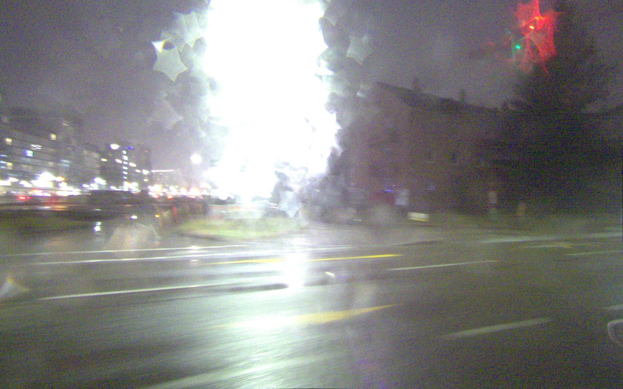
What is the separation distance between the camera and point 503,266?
283 inches

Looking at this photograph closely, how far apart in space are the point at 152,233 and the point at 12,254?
585 cm

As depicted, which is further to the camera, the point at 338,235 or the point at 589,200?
the point at 589,200

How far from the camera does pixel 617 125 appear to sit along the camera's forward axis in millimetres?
24937

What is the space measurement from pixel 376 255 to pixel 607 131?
2832cm

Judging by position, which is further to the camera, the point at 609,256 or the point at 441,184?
the point at 441,184

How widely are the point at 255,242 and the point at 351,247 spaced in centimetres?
337

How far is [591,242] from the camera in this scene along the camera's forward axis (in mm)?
11705

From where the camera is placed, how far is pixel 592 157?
25570 millimetres

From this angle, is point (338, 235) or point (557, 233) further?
point (557, 233)

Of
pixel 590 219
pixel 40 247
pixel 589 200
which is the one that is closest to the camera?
pixel 40 247

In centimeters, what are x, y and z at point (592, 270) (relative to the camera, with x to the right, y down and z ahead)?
(605, 154, 693)

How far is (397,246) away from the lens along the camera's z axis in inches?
398

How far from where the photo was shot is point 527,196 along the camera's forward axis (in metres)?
28.5

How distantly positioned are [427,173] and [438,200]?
4.85m

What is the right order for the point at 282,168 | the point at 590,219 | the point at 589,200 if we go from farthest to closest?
the point at 589,200 > the point at 590,219 > the point at 282,168

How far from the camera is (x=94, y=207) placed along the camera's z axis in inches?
1004

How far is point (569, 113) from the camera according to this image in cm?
2656

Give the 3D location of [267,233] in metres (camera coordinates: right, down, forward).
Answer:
(-1.80, 1.35, 12.36)

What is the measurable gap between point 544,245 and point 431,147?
2054 cm

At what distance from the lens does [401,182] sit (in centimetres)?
2927

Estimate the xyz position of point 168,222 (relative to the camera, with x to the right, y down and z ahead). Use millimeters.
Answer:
(-9449, 1582, 20744)

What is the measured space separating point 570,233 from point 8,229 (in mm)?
24550
